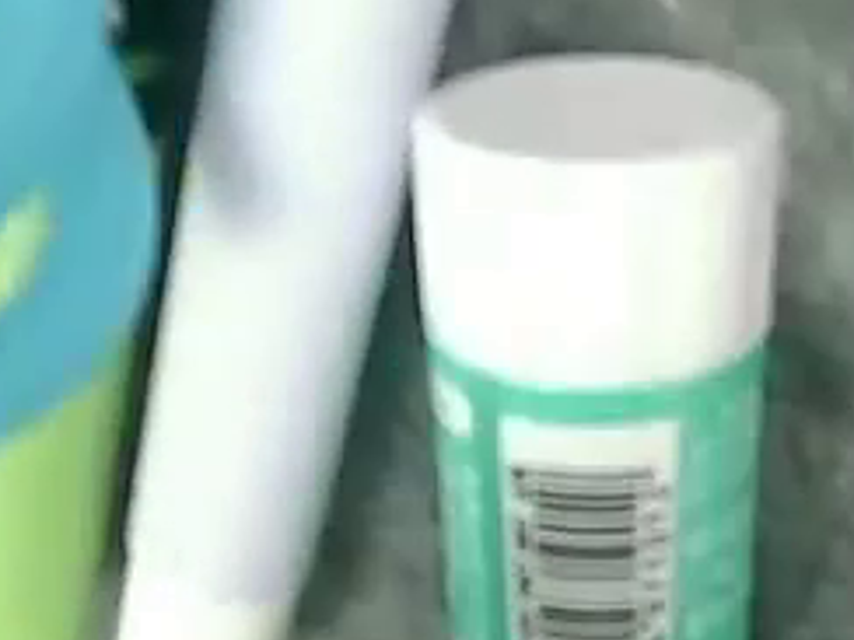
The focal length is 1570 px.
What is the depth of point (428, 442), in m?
0.108
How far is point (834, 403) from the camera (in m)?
0.103
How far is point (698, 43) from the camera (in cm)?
9.1
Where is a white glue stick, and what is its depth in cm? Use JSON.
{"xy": [593, 197], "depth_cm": 8.0}
